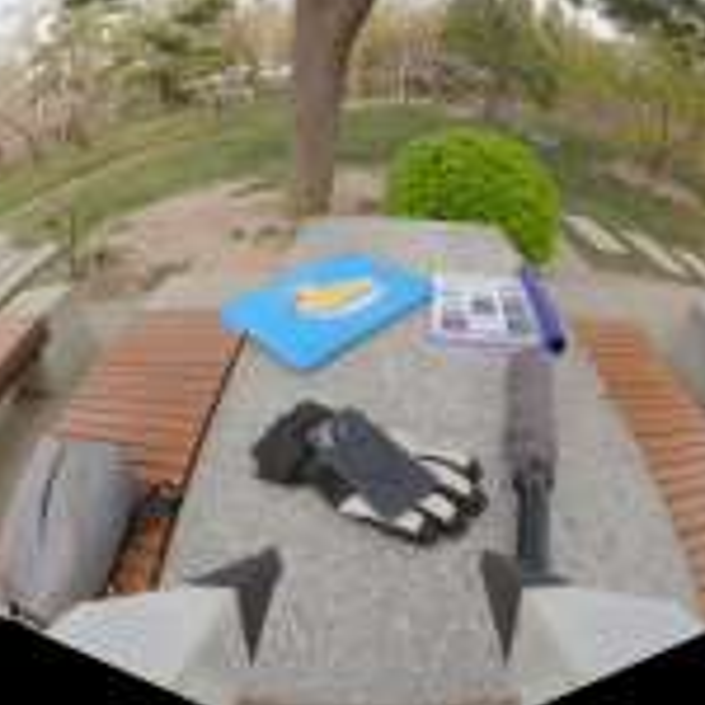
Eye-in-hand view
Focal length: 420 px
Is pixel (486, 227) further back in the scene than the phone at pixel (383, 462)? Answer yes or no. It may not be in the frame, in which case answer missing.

Yes.

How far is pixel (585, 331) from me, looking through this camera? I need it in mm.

Roughly 1370 mm.

